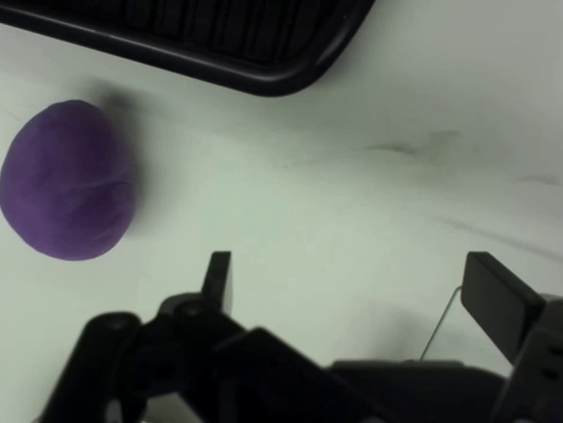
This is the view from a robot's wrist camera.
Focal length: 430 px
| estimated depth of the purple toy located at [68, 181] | 8.0 inches |
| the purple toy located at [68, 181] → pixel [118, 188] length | 1.1 inches |
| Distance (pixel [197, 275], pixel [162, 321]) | 6.2 inches |
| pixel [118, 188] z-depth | 8.8 inches |
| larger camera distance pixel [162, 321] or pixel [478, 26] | pixel [478, 26] |
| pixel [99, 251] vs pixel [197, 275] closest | pixel [99, 251] |
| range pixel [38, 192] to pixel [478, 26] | 8.8 inches |
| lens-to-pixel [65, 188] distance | 8.0 inches |
